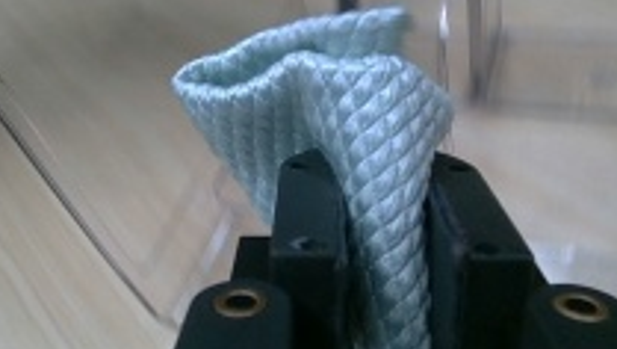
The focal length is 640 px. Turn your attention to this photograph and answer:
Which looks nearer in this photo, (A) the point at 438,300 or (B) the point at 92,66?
(A) the point at 438,300

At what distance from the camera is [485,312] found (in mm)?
73

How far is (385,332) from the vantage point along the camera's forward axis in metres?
0.086

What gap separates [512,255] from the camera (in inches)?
2.84

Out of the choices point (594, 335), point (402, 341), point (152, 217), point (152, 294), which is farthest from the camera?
point (152, 217)

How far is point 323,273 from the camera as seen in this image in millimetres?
73

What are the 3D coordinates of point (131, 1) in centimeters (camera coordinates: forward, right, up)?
(32.8, -9.1, 8.9)

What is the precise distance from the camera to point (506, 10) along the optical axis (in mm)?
260

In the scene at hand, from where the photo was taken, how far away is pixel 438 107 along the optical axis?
0.097m

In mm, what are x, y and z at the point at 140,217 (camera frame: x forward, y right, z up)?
(232, -60, -15)

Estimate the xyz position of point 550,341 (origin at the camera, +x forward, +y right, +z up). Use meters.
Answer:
(0.062, 0.023, -0.016)

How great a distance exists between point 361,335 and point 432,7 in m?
0.211

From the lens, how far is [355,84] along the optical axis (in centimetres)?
9.3

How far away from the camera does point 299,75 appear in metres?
0.099

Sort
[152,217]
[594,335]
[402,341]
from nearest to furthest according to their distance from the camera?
[594,335] → [402,341] → [152,217]

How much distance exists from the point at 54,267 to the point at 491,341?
0.616 feet

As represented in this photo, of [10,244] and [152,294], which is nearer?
[152,294]

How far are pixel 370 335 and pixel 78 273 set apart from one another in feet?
0.529

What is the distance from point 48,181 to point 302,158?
0.609 ft

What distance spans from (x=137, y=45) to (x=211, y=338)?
260 mm

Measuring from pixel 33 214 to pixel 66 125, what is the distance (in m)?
0.047

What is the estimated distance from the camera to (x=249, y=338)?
63mm

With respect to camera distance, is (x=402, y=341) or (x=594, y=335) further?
(x=402, y=341)
